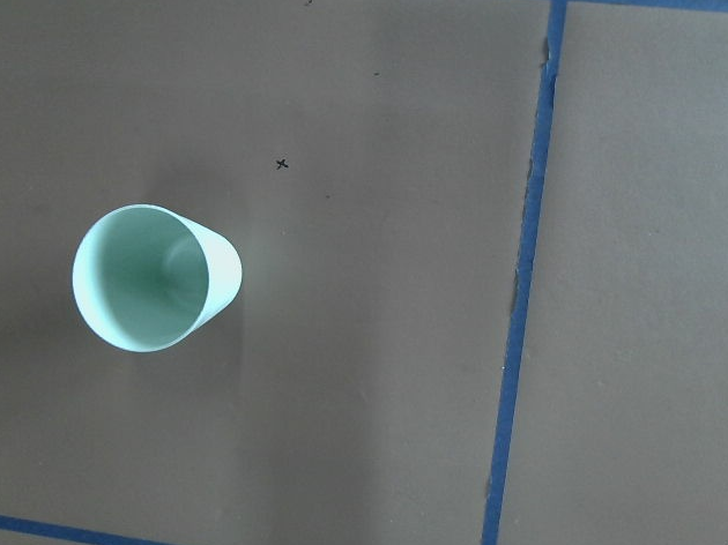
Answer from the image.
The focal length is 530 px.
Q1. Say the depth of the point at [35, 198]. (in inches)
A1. around 14.5in

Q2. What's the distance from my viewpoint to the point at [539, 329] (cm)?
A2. around 34.2cm

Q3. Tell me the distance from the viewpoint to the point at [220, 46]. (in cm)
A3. around 35.2cm

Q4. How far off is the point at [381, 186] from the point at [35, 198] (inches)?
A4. around 9.4in

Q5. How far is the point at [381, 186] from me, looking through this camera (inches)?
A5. around 13.7in

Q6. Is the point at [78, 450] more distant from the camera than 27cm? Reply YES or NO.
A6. YES

